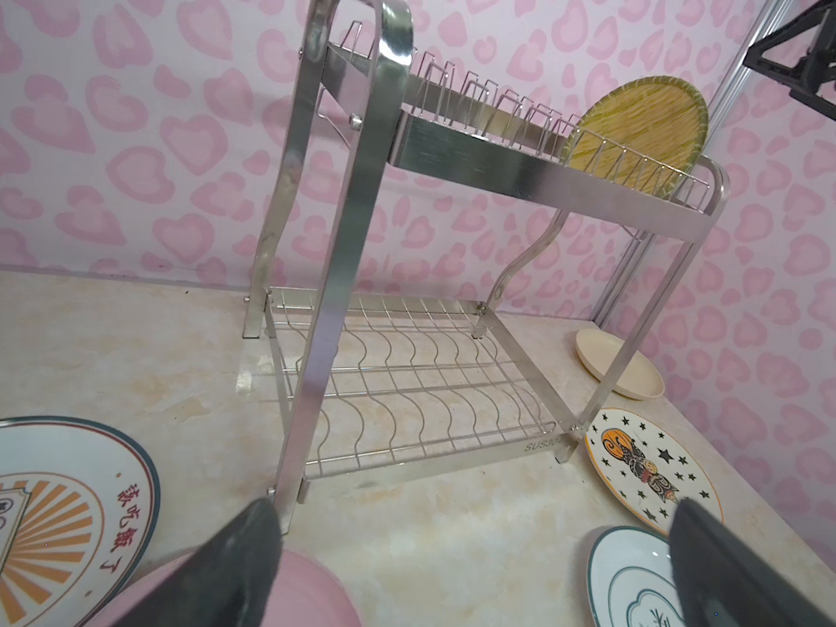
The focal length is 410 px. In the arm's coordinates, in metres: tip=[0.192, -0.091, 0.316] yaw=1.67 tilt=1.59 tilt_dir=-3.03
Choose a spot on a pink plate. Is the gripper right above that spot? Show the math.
Pink plate: pixel (311, 618)
Spot straight below the gripper: below the picture
Offset right in the picture ≈ -0.014 m
Offset up in the picture ≈ 0.132 m
Picture right, in the arm's axes = (cos(yaw), sin(yaw)) = (cos(1.67), sin(1.67)) = (-0.099, 0.995)
Picture up, in the arm's axes = (-sin(yaw), cos(yaw)) = (-0.995, -0.099)
Move = offset right × picture right + offset up × picture up = -0.014 × (-0.099, 0.995) + 0.132 × (-0.995, -0.099) = (-0.130, -0.027) m
Target = tip + move = (0.192, -0.091) + (-0.130, -0.027) = (0.062, -0.118) m
Length of the move = √((-0.130)² + (-0.027)²) = 0.133 m
Lined up (within 0.02 m)? 0.133 ≥ 0.02, so no
